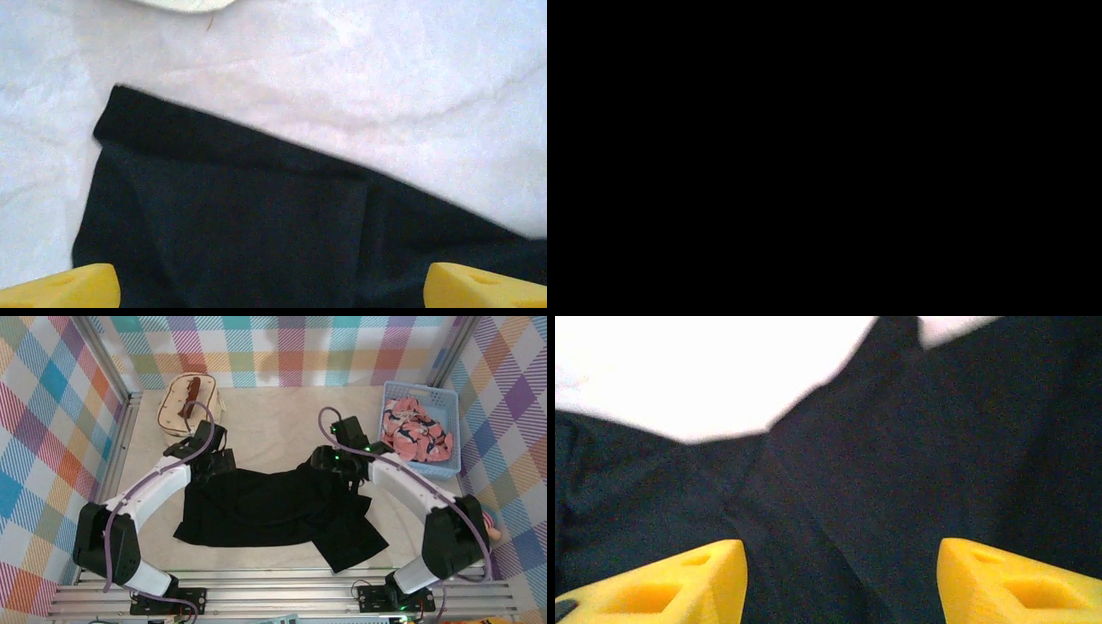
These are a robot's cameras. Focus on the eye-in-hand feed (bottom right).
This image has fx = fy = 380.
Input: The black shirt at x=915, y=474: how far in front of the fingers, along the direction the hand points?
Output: 98 mm forward.
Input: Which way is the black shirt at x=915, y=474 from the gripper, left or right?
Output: My answer: right.
